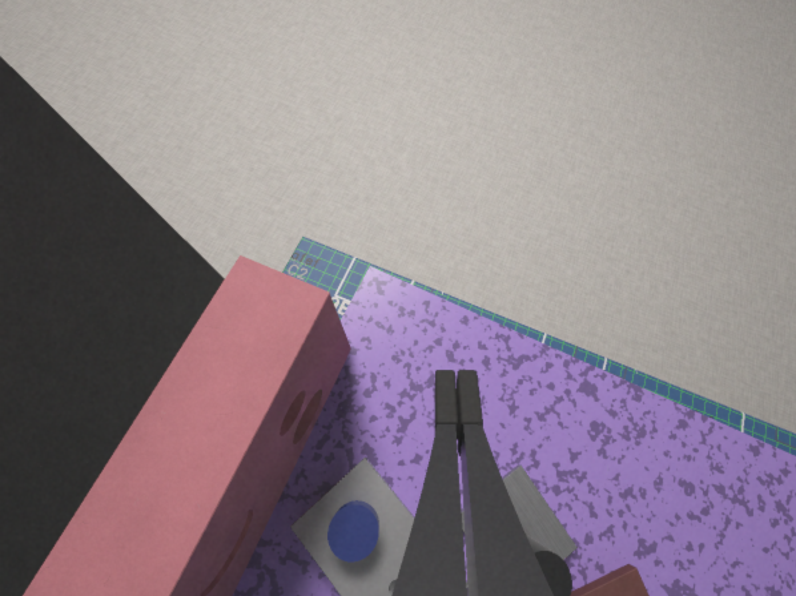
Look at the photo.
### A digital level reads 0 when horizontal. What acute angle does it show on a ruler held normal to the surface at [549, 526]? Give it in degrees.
roughly 90°

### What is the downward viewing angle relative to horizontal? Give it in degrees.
roughly 70°

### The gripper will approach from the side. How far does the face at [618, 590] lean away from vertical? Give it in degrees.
roughly 90°

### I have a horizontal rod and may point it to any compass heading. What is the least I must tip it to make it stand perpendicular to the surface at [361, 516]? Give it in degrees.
roughly 89°

